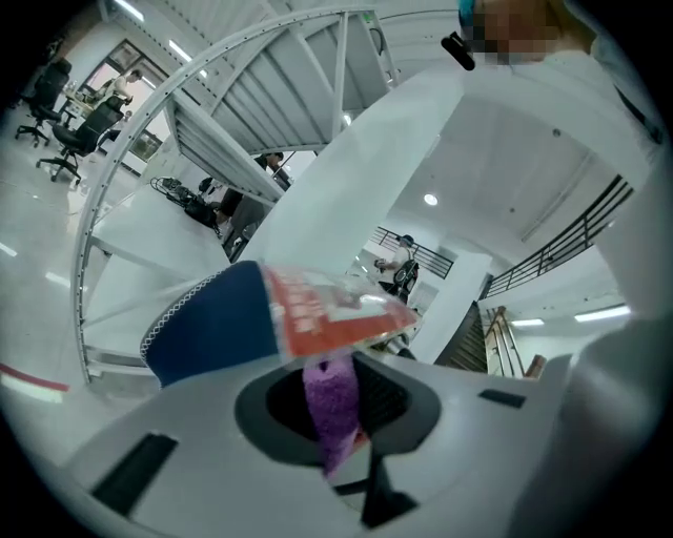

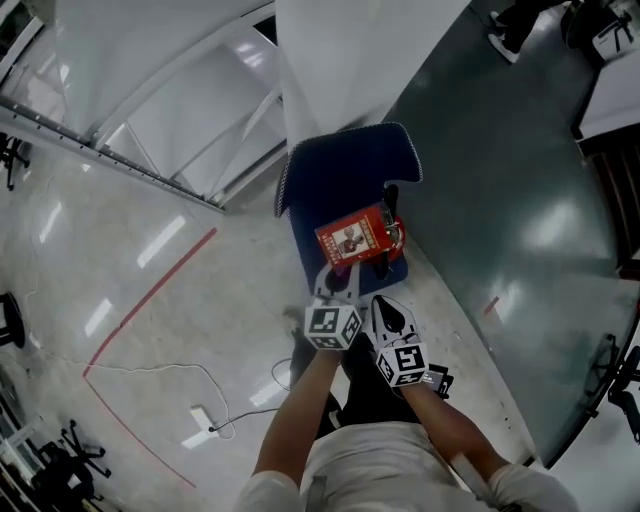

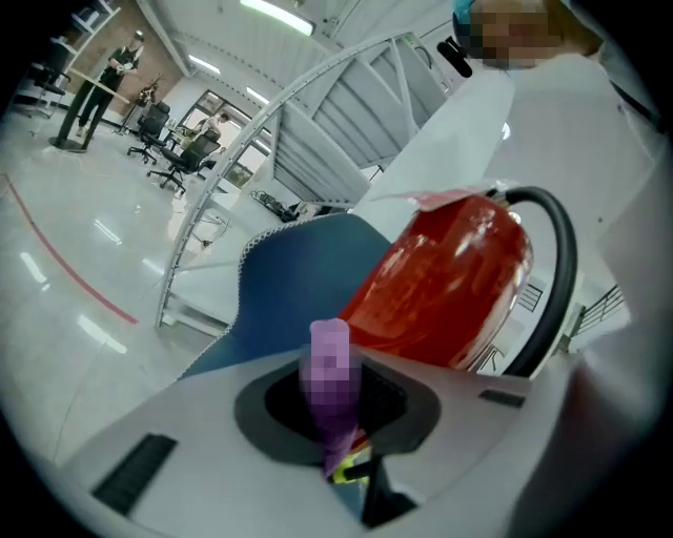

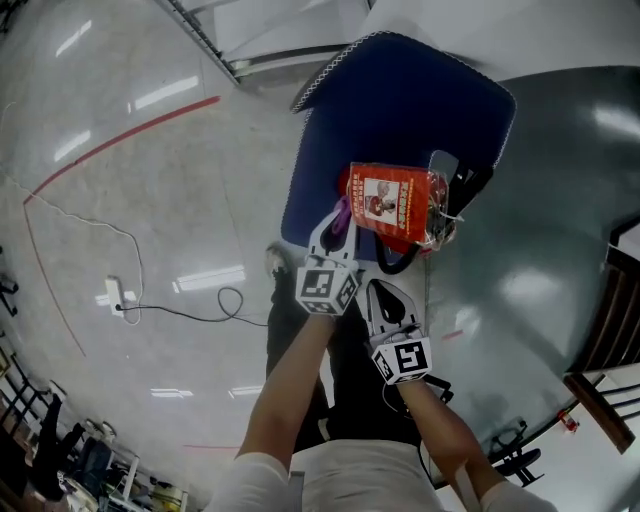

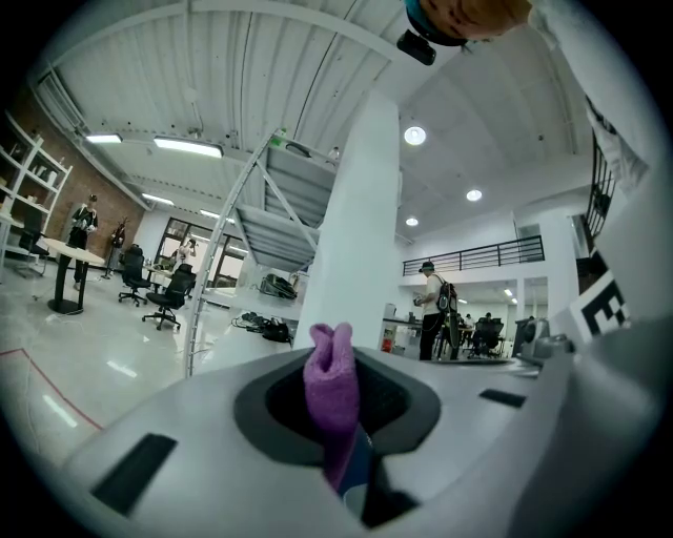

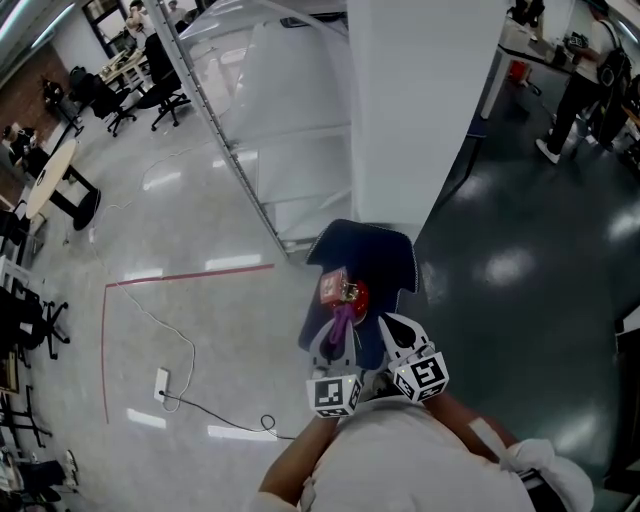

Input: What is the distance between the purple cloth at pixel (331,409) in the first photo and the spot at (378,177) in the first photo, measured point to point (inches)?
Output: About 20.7 in
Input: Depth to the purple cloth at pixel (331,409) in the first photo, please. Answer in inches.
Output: About 3.0 in
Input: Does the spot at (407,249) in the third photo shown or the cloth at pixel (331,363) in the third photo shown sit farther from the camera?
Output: The spot at (407,249) in the third photo shown
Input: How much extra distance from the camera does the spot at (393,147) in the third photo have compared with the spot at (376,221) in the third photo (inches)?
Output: About 14.8 in
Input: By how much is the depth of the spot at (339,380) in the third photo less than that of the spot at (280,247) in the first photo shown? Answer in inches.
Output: 12.0 in
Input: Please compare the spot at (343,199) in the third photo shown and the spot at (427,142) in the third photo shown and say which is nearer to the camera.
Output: The spot at (427,142) in the third photo shown
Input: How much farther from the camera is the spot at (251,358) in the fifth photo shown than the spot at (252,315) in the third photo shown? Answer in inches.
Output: 23.1 in
